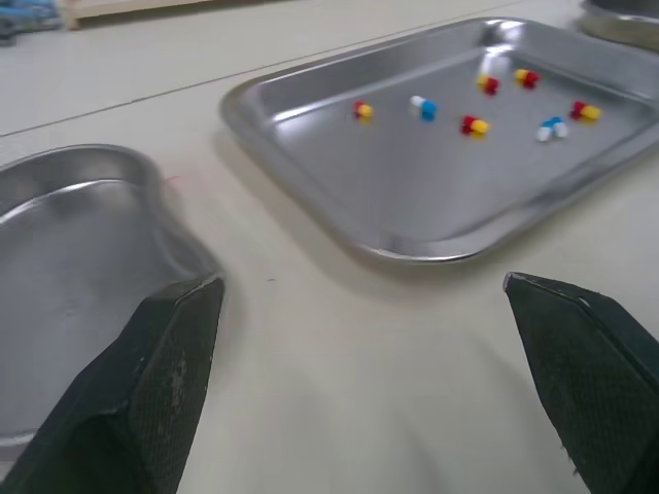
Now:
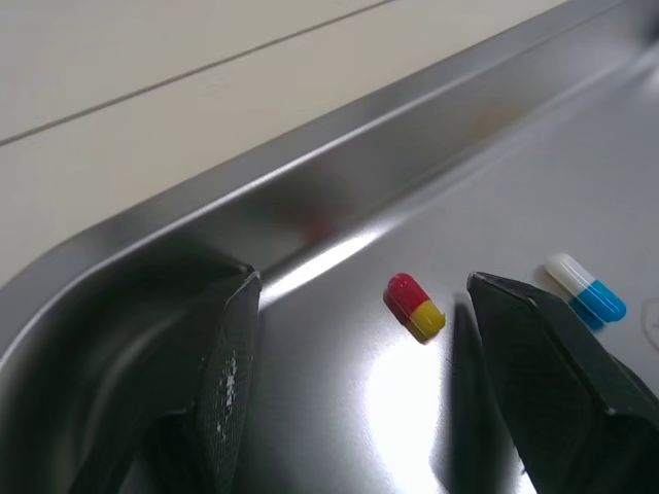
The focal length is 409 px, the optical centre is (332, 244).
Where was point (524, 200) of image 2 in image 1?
[410, 91]
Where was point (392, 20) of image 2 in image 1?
[361, 43]
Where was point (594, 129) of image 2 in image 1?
[448, 74]
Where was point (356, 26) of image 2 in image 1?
[343, 45]
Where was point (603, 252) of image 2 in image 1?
[441, 104]
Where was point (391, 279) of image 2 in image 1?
[351, 105]
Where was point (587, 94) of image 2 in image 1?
[449, 65]
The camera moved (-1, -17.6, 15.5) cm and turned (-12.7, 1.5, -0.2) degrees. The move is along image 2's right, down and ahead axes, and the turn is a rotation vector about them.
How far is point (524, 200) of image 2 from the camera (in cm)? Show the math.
Match in image 1: (410, 91)
Lens distortion: small
Corrected for the turn = (410, 91) rotated by (12.7, -1.5, 0.2) degrees = (408, -22)
Disparity in y = -22 - 200 = -222 px
Pixels from centre = -22 - 244 = -266 px
Depth = (focal length × move down - pixels from centre × move ahead) / disparity = (409 × (-17.6) - (-266) × 15.5) / (-222) = (-7198.4 - (-4123)) / (-222) = -3075.4 / (-222) = 13.9 cm
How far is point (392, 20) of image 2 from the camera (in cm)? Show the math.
Match in image 1: (361, 43)
Lens distortion: small
Corrected for the turn = (361, 43) rotated by (12.7, -1.5, 0.2) degrees = (355, -85)
Disparity in y = -85 - 20 = -105 px
Pixels from centre = -85 - 244 = -329 px
Depth = (focal length × move down - pixels from centre × move ahead) / disparity = (409 × (-17.6) - (-329) × 15.5) / (-105) = (-7198.4 - (-5099.5)) / (-105) = -2098.9 / (-105) = 20.0 cm
